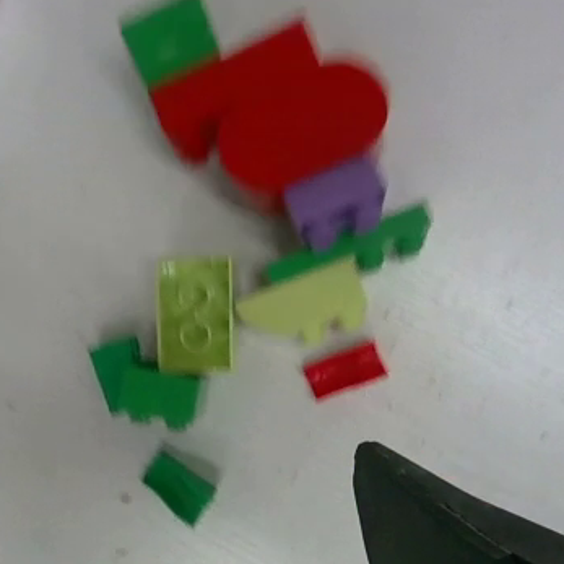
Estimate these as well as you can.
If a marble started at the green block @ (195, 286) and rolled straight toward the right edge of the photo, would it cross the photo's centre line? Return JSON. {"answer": "yes"}
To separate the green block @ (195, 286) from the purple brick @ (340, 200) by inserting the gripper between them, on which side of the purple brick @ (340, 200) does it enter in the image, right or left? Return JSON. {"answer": "left"}
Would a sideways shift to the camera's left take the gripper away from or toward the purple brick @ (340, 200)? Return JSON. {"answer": "away from"}
